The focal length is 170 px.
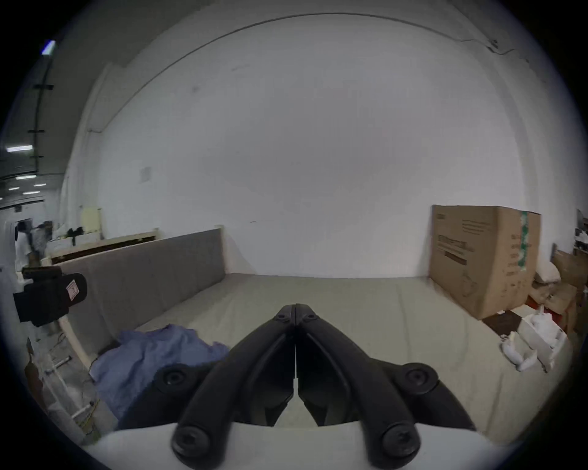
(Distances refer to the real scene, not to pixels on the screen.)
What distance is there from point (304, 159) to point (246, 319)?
38.39 inches

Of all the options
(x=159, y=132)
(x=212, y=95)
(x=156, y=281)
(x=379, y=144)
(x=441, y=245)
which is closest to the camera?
(x=156, y=281)

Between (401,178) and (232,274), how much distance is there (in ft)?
4.467

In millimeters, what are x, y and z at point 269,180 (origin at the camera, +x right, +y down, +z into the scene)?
(-166, -371, 1126)

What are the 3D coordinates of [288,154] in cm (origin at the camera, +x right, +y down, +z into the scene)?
(-3.3, -53.9, 107.2)

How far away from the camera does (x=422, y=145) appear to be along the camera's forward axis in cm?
86.4

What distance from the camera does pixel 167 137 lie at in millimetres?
1233

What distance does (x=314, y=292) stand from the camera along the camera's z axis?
0.921 meters

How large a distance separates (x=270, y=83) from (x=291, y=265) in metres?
1.407

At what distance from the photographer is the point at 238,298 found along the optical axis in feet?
2.856

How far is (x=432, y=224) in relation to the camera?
93.6 cm

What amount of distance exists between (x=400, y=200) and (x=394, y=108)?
2.171 ft

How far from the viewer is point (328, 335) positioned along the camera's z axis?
73mm

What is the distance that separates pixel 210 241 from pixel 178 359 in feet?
2.684

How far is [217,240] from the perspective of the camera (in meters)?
1.183

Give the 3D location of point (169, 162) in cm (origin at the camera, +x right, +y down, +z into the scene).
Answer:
(-116.7, -68.6, 126.7)

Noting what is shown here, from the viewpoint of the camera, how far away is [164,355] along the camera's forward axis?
0.383 m

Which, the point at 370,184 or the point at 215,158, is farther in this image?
the point at 215,158

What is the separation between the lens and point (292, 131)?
1.041m

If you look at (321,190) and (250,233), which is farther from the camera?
(250,233)

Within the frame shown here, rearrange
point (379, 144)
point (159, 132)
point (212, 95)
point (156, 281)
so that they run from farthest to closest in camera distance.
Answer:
point (159, 132), point (212, 95), point (379, 144), point (156, 281)

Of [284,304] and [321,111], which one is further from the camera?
[321,111]

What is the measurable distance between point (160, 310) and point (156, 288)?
11.2cm
